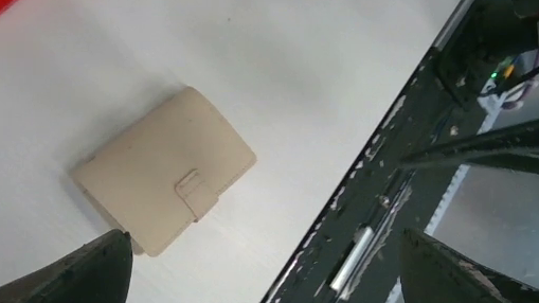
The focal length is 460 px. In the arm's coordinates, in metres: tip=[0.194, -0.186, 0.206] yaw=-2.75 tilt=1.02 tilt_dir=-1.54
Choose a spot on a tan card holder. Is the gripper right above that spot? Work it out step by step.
Tan card holder: at (154, 179)
Going straight down, the gripper lands at: (133, 218)
Gap right in the image ≈ 0.013 m
Gap up in the image ≈ 0.025 m
Image right, in the arm's axes = (cos(yaw), sin(yaw)) = (cos(-2.75), sin(-2.75)) = (-0.924, -0.382)
Image up, in the arm's axes = (-sin(yaw), cos(yaw)) = (0.382, -0.924)
Move = gap right × image right + gap up × image up = 0.013 × (-0.924, -0.382) + 0.025 × (0.382, -0.924) = (-0.002, -0.028) m
Goal = tip + move = (0.194, -0.186) + (-0.002, -0.028) = (0.192, -0.214) m
Distance to move = √((-0.002)² + (-0.028)²) = 0.028 m
Lined up (within 0.02 m)? 0.028 ≥ 0.02, so no
